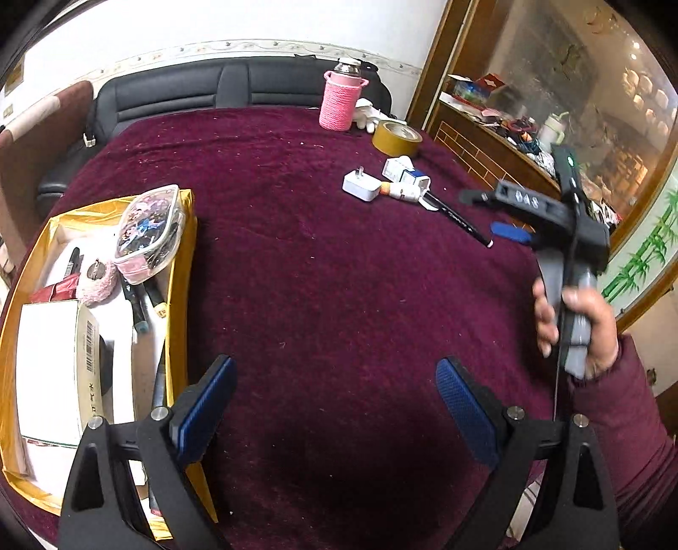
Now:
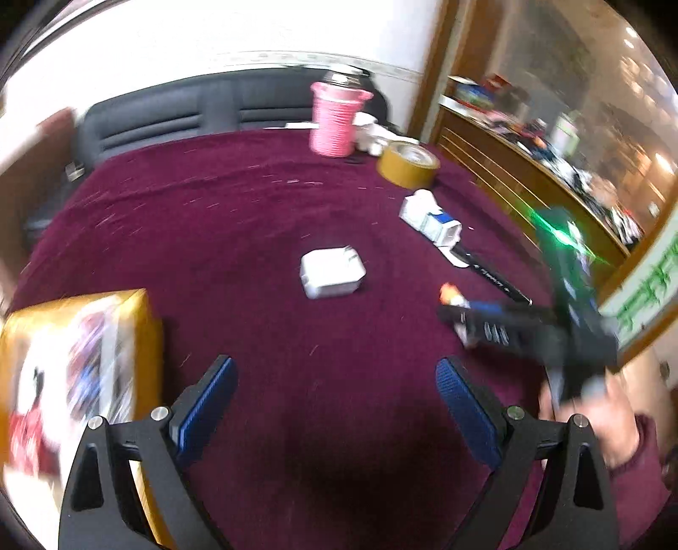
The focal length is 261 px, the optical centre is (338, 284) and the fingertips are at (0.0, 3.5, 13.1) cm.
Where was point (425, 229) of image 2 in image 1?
[402, 181]
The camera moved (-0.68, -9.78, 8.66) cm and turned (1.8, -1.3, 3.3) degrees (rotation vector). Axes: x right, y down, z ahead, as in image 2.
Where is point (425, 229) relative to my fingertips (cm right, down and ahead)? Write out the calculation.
In image 1: (402, 181)
Lens distortion: too large to triangulate
Depth by eye ≈ 34.0 cm
Right of the camera ≈ 12.0 cm
Down from the camera ≈ -7.6 cm
Offset = (right, down, depth) - fingertips = (12.0, -7.6, 34.0) - (0.0, 3.5, 13.1) = (12.0, -11.1, 20.9) cm
Is that point where the fingertips would close? no
